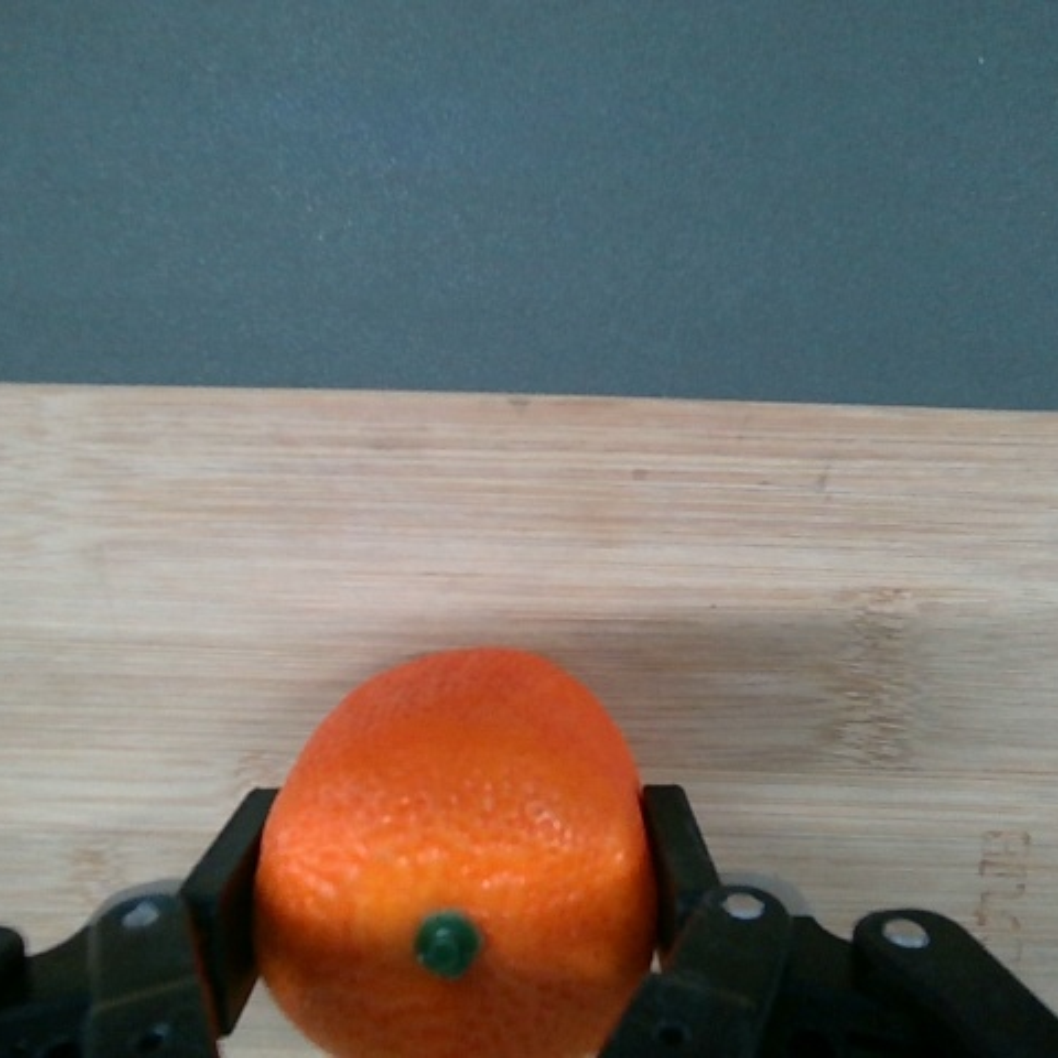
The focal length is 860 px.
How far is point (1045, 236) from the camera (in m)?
0.173
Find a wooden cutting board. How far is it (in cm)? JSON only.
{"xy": [860, 627], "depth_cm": 16.8}
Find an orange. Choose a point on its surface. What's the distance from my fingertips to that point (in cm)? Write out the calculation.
Where the fingertips would meet: at (468, 861), depth ≈ 16.4 cm
Orange: at (455, 876), depth ≈ 11.4 cm
Forward = object depth - fingertip depth = 11.4 - 16.4 = -5.0 cm
Right of the fingertips ≈ 0.1 cm
Down from the fingertips ≈ -1.7 cm
Straight-line distance = √(forward² + right² + down²) = √((-5.0)² + 0.1² + (-1.7)²) = 5.3 cm
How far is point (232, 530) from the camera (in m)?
0.168
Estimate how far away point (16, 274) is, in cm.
17.6
